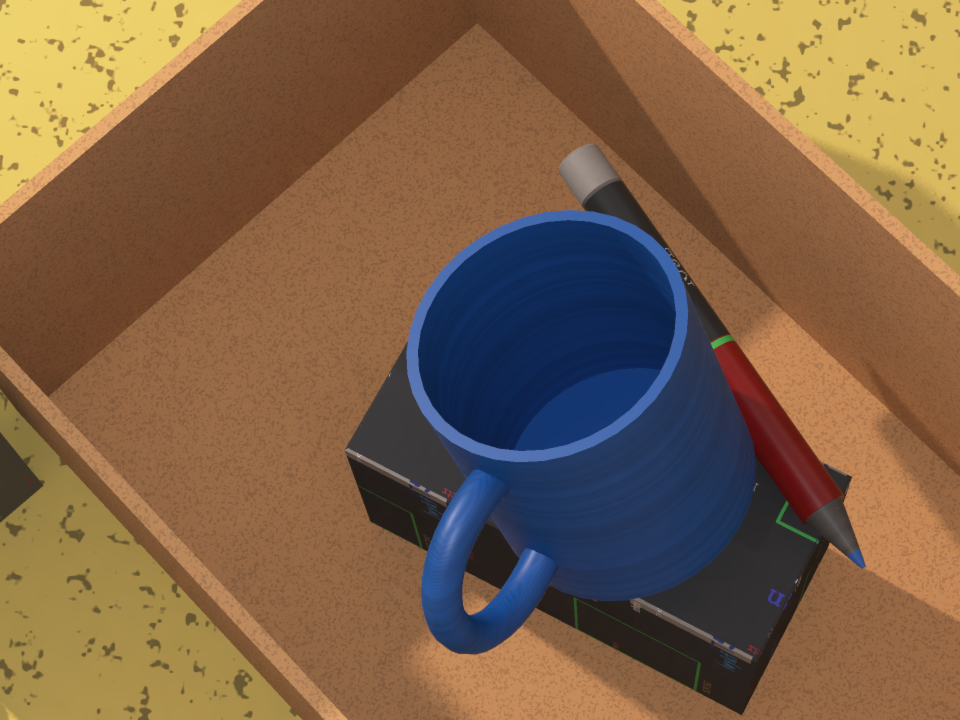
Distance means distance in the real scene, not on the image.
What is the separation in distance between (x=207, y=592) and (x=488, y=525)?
0.09 m

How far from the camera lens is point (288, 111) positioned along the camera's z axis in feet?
2.43

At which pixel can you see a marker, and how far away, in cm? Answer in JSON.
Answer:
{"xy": [744, 383], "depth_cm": 65.8}

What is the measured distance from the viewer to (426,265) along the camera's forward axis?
772 mm

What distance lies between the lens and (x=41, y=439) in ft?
2.50

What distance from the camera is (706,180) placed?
28.75 inches

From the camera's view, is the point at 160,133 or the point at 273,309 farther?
the point at 273,309

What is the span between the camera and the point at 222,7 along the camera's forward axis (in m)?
0.81

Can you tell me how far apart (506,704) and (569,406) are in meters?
0.11

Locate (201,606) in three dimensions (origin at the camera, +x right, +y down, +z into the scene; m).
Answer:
(-0.083, 0.073, 0.719)

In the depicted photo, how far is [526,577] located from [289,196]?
20.9cm

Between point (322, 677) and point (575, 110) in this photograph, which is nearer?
point (322, 677)

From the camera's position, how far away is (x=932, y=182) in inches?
30.55

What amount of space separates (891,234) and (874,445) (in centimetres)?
11.9

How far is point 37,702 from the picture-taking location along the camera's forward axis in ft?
2.42

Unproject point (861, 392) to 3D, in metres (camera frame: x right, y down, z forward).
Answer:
(0.118, 0.010, 0.752)

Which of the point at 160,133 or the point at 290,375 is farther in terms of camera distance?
the point at 290,375

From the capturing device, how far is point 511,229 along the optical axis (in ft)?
2.00
